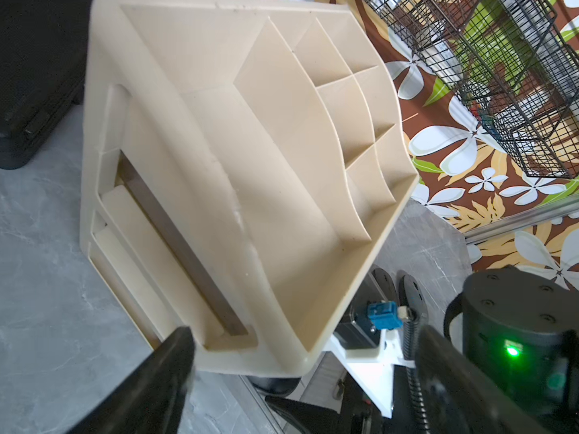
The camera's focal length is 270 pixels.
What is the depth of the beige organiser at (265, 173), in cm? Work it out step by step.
True span ≈ 24.1 cm
Edges: (82, 173), (408, 198)
Span in pixels = √((408 - 82)² + (198 - 173)²) = 327 px
Depth = focal length × true span / span in pixels = 270 × 24.1 / 327 = 19.9 cm
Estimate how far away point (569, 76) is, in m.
0.455
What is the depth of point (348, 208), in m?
0.206
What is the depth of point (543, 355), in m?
0.138
